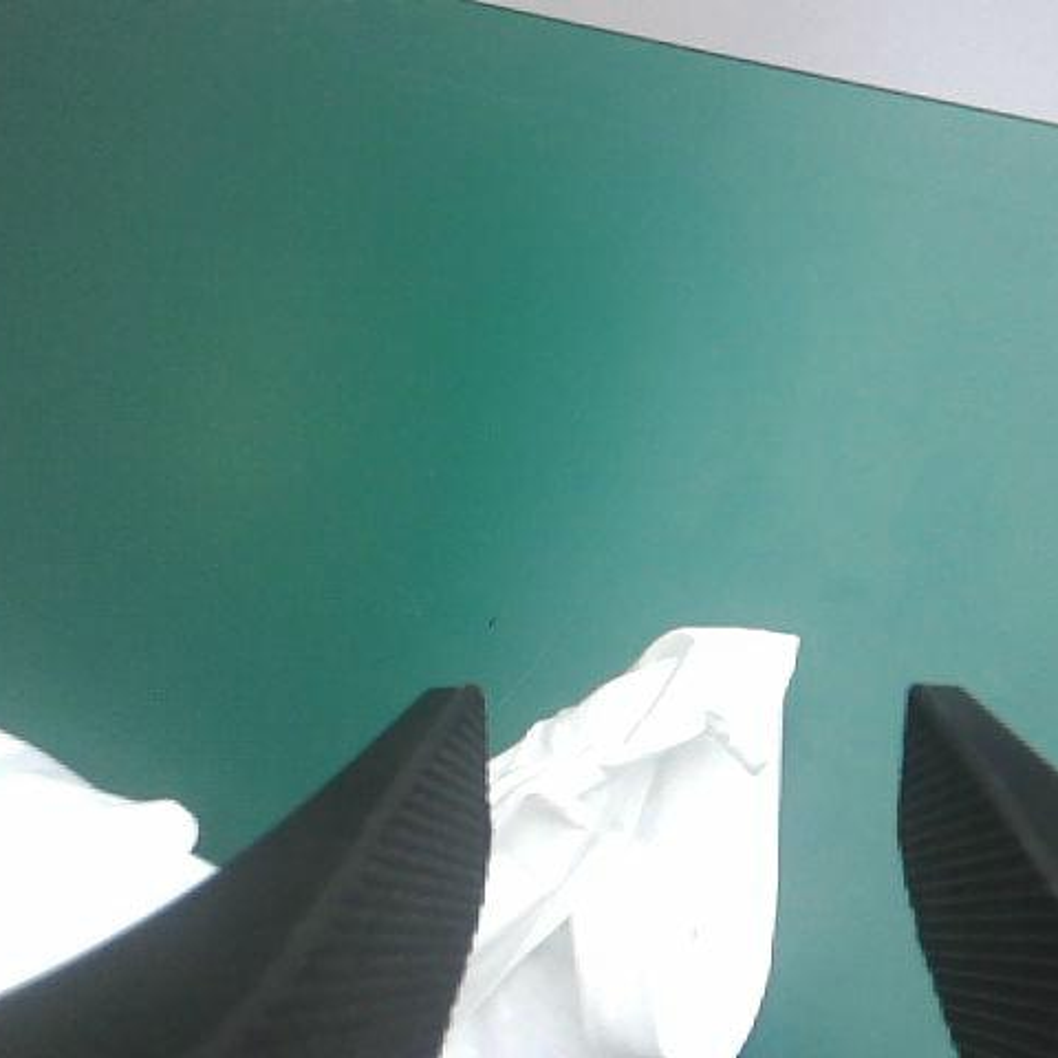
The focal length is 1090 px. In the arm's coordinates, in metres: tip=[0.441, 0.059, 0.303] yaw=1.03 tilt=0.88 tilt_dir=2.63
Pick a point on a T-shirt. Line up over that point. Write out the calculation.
T-shirt: at (657, 880)
Going straight down, the gripper lands at: (696, 962)
Offset right in the picture ≈ -0.011 m
Offset up in the picture ≈ 0.021 m
Picture right, in the arm's axes = (cos(yaw), sin(yaw)) = (cos(1.03), sin(1.03)) = (0.515, 0.857)
Picture up, in the arm's axes = (-sin(yaw), cos(yaw)) = (-0.857, 0.515)
Move = offset right × picture right + offset up × picture up = -0.011 × (0.515, 0.857) + 0.021 × (-0.857, 0.515) = (-0.024, 0.001) m
Target = tip + move = (0.441, 0.059) + (-0.024, 0.001) = (0.417, 0.060) m
Length of the move = √((-0.024)² + 0.001²) = 0.024 m
Lined up already (within 0.02 m)? 0.024 ≥ 0.02, so no
